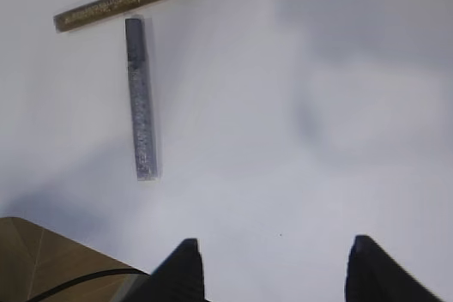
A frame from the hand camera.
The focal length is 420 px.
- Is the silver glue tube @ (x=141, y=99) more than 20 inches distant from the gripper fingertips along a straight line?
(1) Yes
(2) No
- 2
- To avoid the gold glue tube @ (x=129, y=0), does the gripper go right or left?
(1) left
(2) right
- 2
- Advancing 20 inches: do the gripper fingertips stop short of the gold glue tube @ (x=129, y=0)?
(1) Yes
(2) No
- 2
